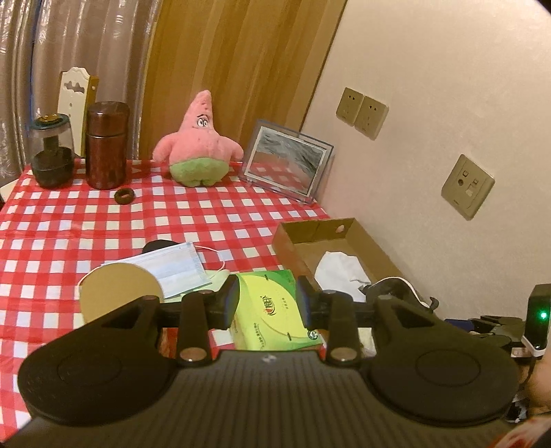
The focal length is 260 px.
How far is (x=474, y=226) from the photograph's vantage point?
339mm

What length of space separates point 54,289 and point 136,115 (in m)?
0.497

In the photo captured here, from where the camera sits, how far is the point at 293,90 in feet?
2.322

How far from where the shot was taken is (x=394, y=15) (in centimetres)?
42.0

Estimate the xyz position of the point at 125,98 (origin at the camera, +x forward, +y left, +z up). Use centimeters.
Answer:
(116.6, 80.3, 67.3)

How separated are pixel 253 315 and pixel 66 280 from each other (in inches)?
12.37

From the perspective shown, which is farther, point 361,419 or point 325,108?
point 325,108

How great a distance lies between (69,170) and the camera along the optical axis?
1.563 feet

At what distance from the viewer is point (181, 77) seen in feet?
1.852

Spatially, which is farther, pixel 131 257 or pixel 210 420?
pixel 131 257

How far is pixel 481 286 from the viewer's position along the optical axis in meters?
0.317

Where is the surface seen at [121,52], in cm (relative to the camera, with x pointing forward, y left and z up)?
(98.7, 78.2, 88.1)

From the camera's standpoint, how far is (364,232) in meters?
0.564

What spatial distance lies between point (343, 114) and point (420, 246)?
394 mm

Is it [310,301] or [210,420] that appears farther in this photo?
[310,301]

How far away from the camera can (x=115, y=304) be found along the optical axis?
20.4 centimetres

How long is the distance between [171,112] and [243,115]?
0.207m
